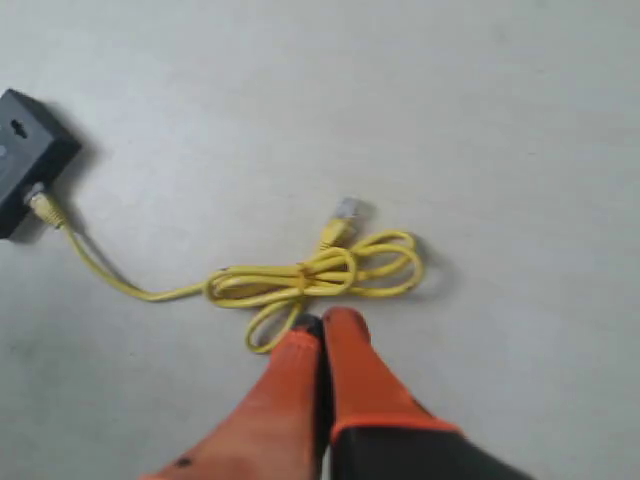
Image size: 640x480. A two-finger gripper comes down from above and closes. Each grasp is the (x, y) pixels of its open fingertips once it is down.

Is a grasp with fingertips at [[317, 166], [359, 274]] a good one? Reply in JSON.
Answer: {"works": false, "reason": "finger_hits_object"}

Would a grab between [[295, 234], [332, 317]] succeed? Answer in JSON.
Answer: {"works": true}

